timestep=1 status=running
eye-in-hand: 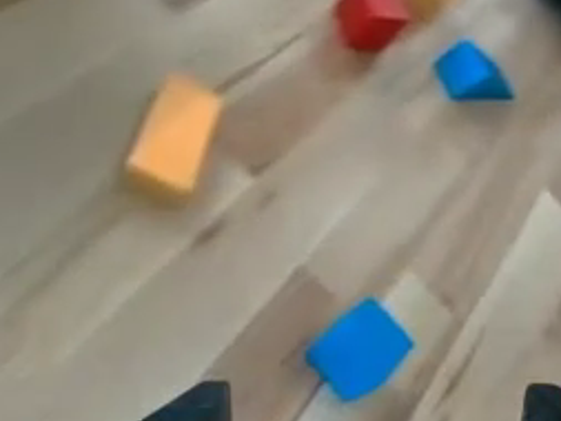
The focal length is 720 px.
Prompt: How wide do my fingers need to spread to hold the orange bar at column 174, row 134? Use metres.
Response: roughly 0.033 meters

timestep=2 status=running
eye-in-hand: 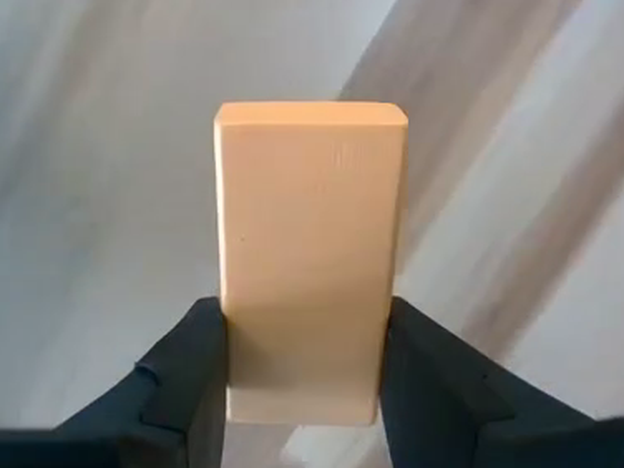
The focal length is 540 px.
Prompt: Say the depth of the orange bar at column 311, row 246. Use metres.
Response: roughly 0.089 meters

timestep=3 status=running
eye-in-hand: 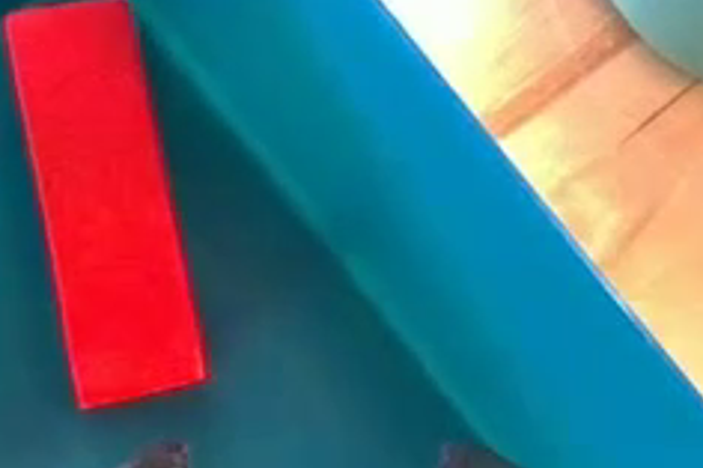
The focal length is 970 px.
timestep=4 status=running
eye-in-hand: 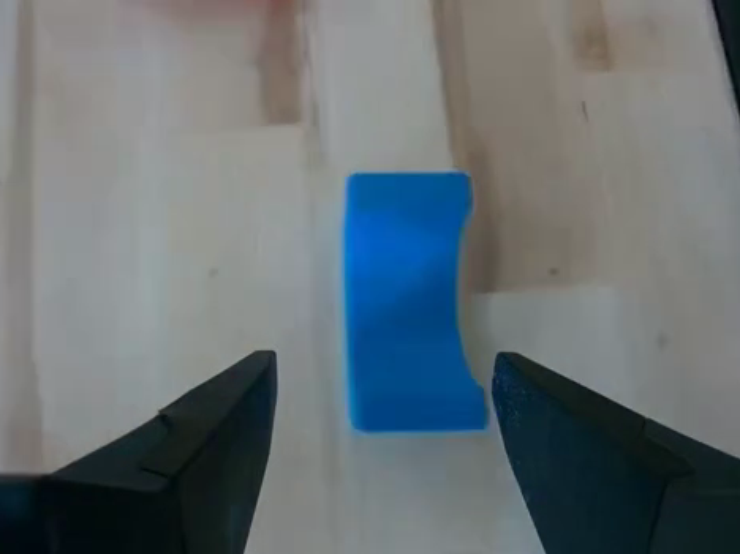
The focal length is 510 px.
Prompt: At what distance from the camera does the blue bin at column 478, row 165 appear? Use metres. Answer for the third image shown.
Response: roughly 0.140 meters

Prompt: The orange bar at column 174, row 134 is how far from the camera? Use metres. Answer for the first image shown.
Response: roughly 0.324 meters

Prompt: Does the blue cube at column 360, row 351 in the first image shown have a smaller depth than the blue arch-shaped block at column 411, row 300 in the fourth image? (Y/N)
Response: N

